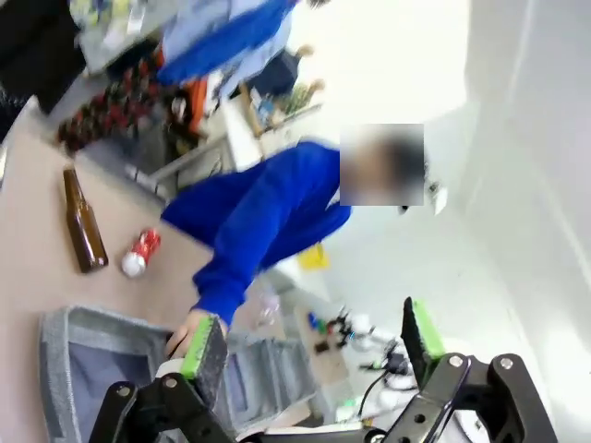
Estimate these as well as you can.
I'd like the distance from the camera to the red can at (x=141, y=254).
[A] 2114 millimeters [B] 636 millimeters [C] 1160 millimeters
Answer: B
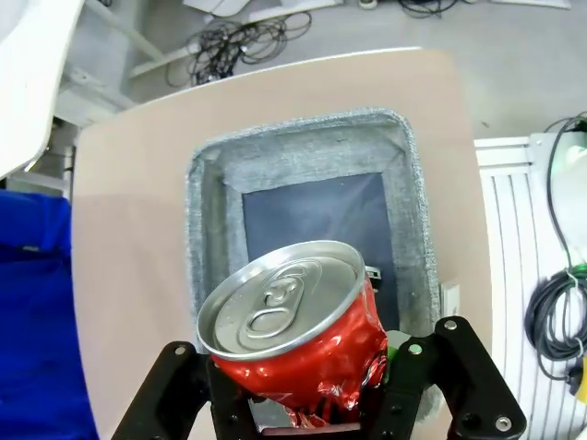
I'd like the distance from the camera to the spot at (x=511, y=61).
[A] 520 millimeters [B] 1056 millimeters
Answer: B
